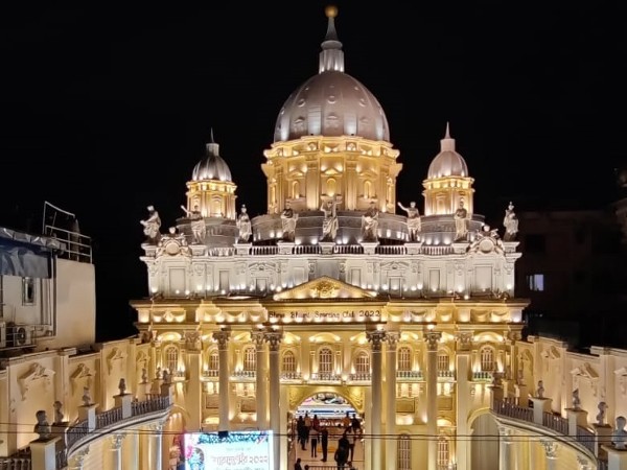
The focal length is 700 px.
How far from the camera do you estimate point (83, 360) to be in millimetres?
35031

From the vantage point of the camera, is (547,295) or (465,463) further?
(547,295)

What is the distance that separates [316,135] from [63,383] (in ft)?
90.9

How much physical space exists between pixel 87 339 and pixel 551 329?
3302 cm

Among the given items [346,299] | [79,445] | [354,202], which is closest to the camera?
[79,445]

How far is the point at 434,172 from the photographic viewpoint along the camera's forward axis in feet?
175

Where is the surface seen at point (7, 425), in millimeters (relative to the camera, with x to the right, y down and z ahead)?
(-11763, 7339, 26781)

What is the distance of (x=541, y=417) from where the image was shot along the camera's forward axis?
3334 cm

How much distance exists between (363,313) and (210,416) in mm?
12909

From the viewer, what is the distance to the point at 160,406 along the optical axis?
3844 cm

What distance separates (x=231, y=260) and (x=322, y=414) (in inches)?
542

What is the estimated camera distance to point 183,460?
40.4 metres

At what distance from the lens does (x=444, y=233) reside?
5112 centimetres

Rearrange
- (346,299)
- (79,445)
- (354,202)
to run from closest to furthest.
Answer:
1. (79,445)
2. (346,299)
3. (354,202)

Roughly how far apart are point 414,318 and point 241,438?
49.2ft

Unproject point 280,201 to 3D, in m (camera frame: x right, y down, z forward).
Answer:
(-2.56, -2.64, 54.09)

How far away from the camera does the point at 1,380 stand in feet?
87.4

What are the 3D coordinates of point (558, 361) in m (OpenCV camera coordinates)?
(13.31, 6.90, 37.81)

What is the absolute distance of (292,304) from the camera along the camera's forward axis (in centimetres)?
4466

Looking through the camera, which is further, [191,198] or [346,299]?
[191,198]

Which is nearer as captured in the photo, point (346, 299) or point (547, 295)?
point (346, 299)

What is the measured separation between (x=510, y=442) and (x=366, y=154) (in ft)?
80.4

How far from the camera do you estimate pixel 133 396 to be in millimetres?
42062
